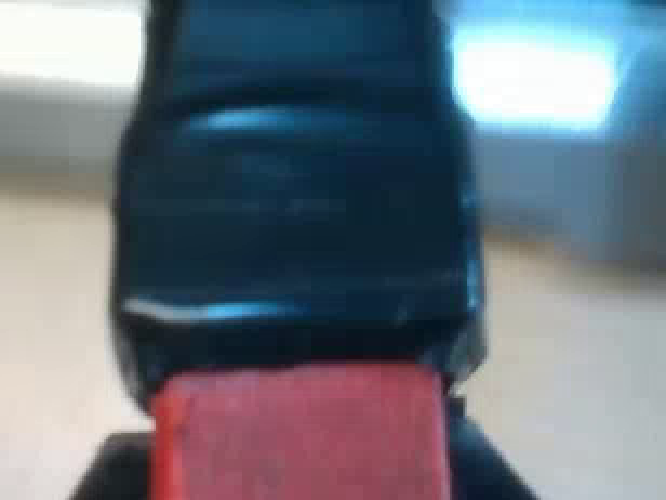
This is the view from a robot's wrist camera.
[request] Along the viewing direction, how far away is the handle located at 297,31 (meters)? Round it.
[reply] About 0.11 meters
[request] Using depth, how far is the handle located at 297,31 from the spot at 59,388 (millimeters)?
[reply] About 162 millimeters
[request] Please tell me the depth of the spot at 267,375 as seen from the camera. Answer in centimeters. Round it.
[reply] About 10 centimeters
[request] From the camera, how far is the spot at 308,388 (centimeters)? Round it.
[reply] About 10 centimeters
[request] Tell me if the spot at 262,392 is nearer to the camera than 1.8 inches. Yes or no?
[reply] No
